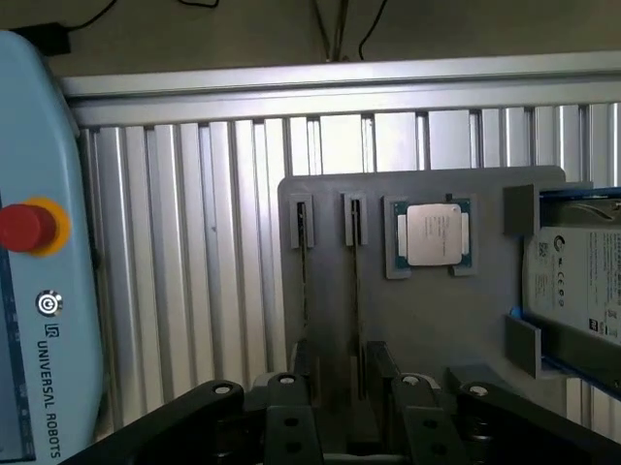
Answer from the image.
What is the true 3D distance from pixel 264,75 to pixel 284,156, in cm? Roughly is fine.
6 cm.

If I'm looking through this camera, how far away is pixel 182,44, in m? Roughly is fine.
1.09 m.

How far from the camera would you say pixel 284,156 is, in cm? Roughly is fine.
28 cm.

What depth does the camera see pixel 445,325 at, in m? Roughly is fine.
0.28 m.

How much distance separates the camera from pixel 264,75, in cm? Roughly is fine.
28 cm.

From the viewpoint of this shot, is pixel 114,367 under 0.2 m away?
No.

